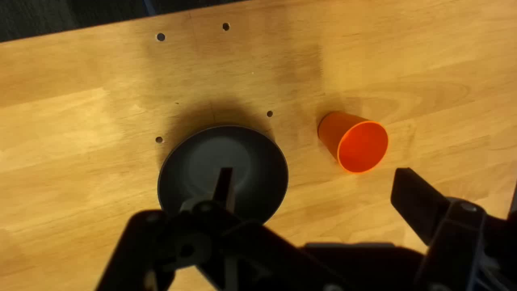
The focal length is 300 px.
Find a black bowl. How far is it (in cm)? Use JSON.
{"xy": [216, 155], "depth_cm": 43.6}
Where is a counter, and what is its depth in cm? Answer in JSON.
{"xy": [73, 113], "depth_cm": 37.0}
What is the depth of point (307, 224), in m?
0.530
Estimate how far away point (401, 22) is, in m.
0.430
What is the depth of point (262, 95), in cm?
42.1
